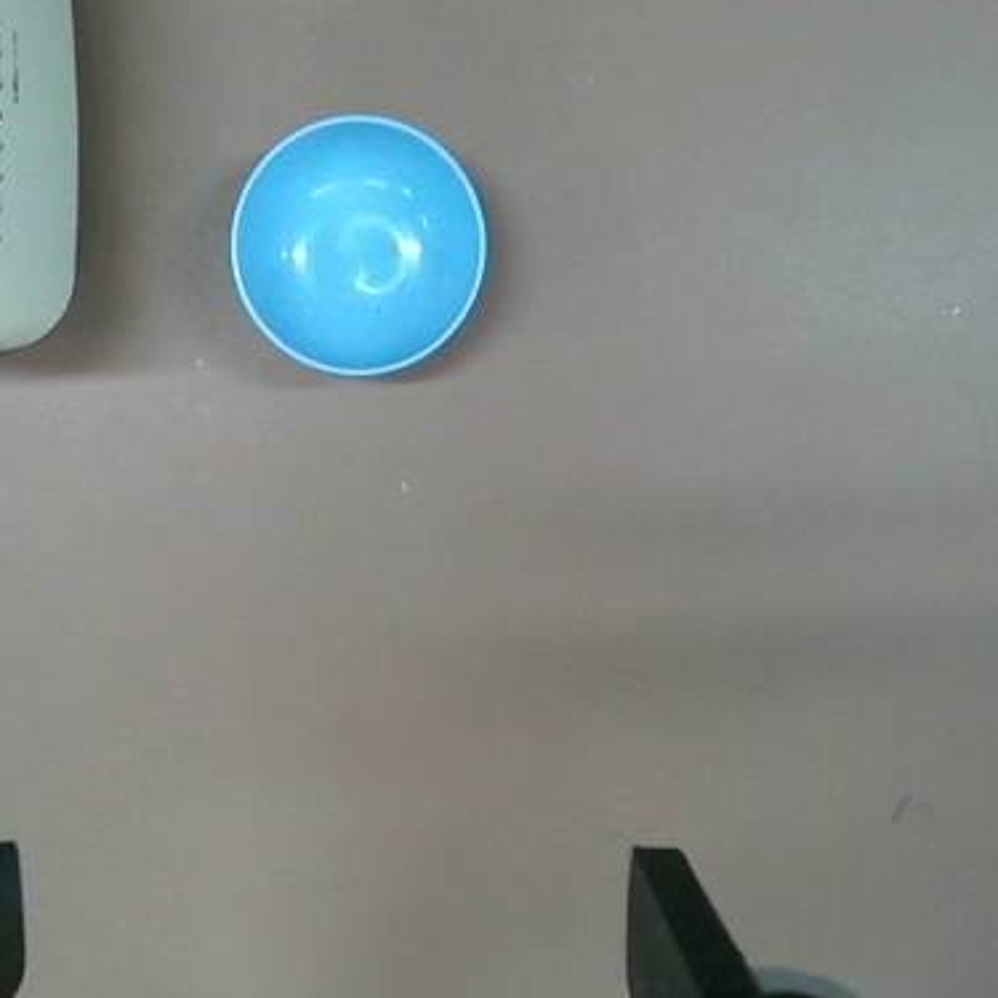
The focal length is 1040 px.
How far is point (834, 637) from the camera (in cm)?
63.1
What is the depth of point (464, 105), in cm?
58.9
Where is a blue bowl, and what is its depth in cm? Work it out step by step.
Location: (360, 230)
Opposite edges: (359, 115), (359, 373)
Apparent span = 373 - 115 = 258 px
True span: about 13.9 cm
Depth = focal length * true span / apparent span = 1040 * 13.9 / 258 = 56.0 cm
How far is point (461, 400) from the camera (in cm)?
61.1
